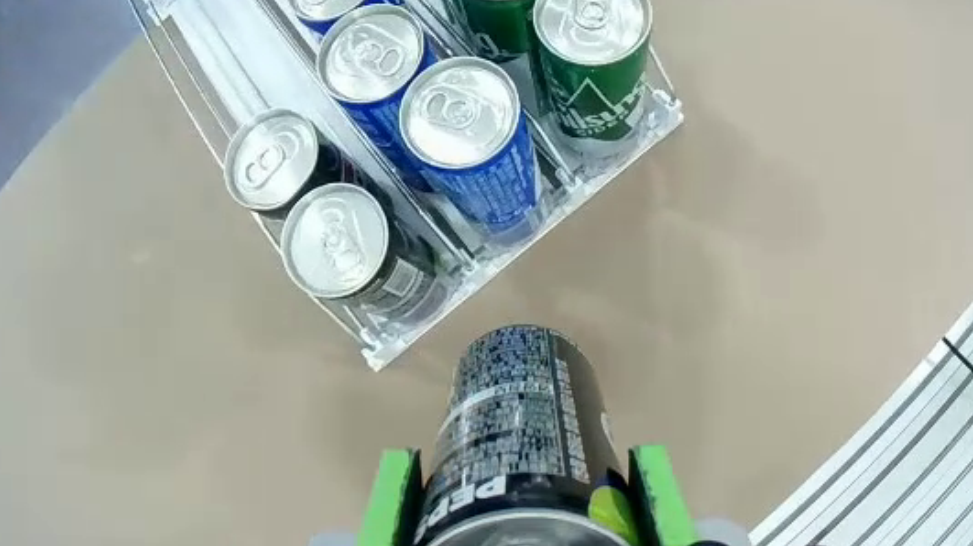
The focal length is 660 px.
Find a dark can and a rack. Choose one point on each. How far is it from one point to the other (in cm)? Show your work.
Dark can: pixel (349, 251), depth ~ 28.4 cm
Rack: pixel (226, 39), depth ~ 45.8 cm
Offset across the image ~ 23.6 cm
Depth offset = 45.8 - 28.4 = 17.4 cm
Straight-line distance = sqrt(offset across the image**2 + depth offset**2) = sqrt(23.6**2 + 17.4**2) = 29.3 cm
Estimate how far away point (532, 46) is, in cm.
31.9
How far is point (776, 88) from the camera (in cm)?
40.4
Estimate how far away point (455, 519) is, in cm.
11.2
